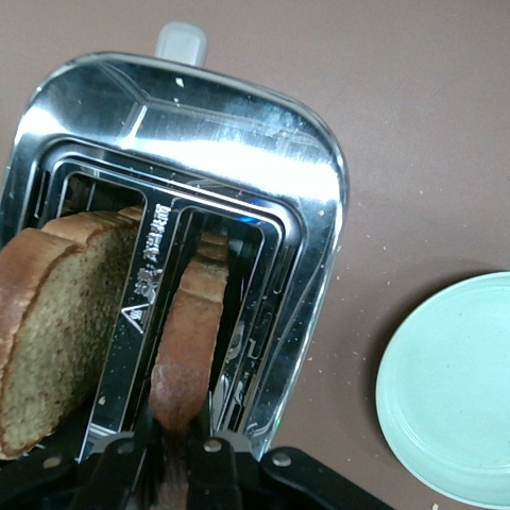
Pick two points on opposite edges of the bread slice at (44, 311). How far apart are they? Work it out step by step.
Physical span ≈ 10.1 cm
Endpoints: (4, 458), (70, 216)
Span in pixels = √((70 − 4)² + (458 − 216)²) = 251 px
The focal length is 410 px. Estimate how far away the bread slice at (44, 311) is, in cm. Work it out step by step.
Distance from the camera = focal length × physical span ÷ span in pixels = 410 × 10.1 ÷ 251 = 16.5 cm
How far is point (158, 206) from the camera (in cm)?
17.2
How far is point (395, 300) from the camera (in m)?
0.34
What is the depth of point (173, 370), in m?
0.13
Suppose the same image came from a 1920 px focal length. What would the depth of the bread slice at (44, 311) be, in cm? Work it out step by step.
Distance from the camera = focal length × physical span ÷ span in pixels = 1920 × 10.1 ÷ 251 = 77.3 cm
